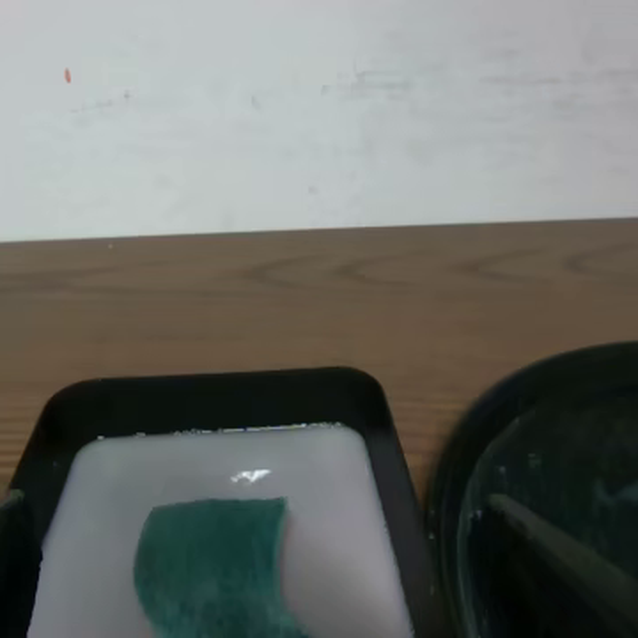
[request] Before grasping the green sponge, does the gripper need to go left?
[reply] Yes.
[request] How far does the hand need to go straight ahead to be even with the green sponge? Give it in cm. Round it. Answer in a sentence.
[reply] The fingertips would draw level with the green sponge after a forward move of 10 cm.
